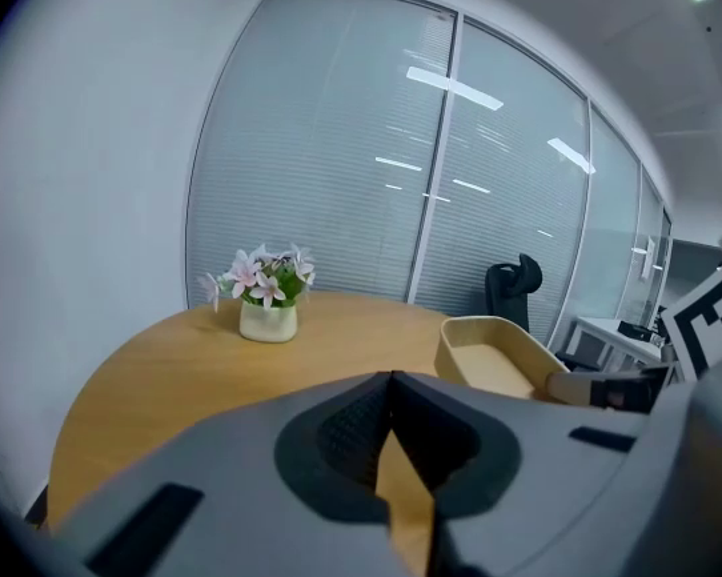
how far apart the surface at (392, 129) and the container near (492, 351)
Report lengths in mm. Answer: Roughly 857 mm in a straight line.
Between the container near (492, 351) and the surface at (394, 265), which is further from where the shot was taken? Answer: The surface at (394, 265), by depth.
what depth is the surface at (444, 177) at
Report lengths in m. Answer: 0.731 m or so.
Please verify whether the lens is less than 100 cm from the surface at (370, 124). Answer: yes
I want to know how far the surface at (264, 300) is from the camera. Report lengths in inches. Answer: Looks like 13.9 in.
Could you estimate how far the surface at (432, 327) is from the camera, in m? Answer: It's roughly 0.609 m from the lens.
